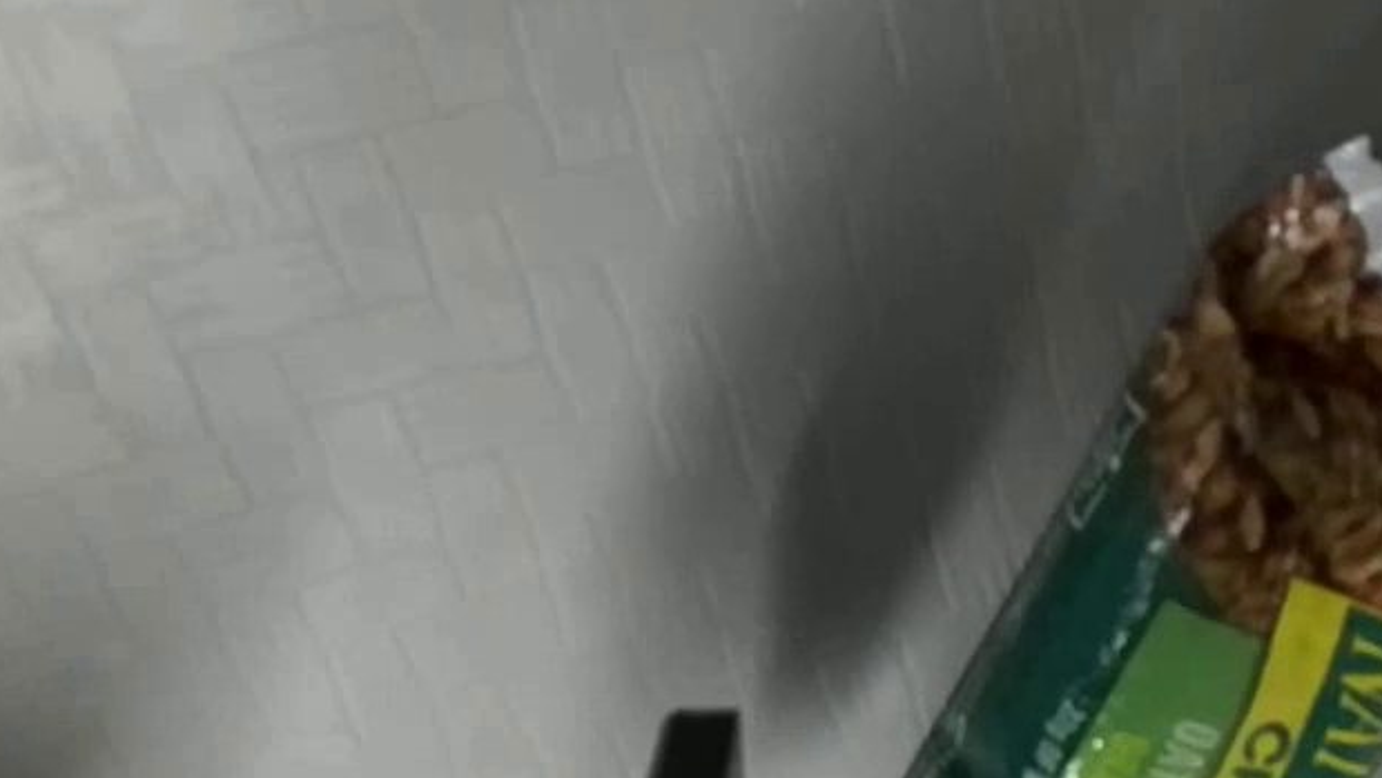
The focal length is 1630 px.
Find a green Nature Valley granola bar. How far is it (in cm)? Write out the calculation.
Location: (1271, 560)
Endpoints: (1039, 545), (1379, 763)
Apparent size = sqrt((1379 - 1039)^2 + (763 - 545)^2) = 404 px
True size ≈ 4.2 cm
Distance from the camera = focal length * true size / apparent size = 1630 * 4.2 / 404 = 16.9 cm
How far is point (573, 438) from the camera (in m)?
0.16
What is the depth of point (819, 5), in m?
0.15
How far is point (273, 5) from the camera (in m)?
0.14
